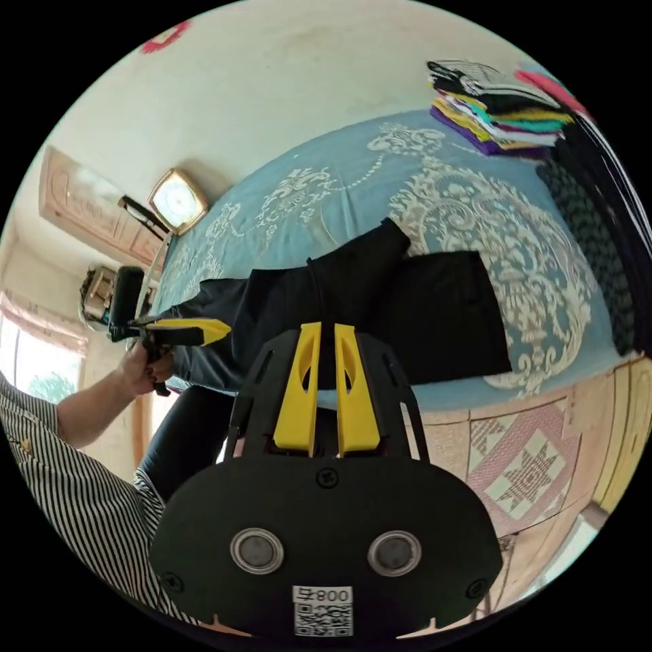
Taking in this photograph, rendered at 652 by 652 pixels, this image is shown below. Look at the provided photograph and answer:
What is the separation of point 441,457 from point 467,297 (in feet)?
2.058

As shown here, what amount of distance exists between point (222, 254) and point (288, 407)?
0.485 meters

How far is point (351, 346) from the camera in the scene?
99 millimetres

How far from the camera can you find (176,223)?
66.1 cm

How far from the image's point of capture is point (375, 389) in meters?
0.077

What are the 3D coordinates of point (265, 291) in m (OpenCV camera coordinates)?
(-0.089, -0.060, 0.264)

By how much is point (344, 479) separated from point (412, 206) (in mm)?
304

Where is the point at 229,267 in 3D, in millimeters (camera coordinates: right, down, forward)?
(-216, -145, 377)

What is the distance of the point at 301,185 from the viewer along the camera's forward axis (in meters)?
0.356

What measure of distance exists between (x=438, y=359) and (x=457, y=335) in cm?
3.1

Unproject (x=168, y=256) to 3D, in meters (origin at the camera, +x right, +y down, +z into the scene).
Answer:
(-0.762, -0.367, 0.683)

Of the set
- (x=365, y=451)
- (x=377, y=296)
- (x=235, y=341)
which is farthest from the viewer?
(x=235, y=341)

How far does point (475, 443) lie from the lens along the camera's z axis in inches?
18.28

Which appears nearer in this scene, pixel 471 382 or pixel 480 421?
pixel 471 382

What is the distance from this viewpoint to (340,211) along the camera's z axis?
0.274 m

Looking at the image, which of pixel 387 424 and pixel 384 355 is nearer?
pixel 387 424

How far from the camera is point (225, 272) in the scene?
1.245ft

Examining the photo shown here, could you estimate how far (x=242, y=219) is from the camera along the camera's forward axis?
43.0 cm

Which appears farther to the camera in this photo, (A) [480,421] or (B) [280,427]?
(A) [480,421]

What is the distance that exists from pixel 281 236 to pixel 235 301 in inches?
5.69

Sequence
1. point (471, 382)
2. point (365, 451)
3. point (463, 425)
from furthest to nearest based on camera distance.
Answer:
point (463, 425), point (471, 382), point (365, 451)

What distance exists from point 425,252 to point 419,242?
1.8cm

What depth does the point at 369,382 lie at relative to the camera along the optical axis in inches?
3.17
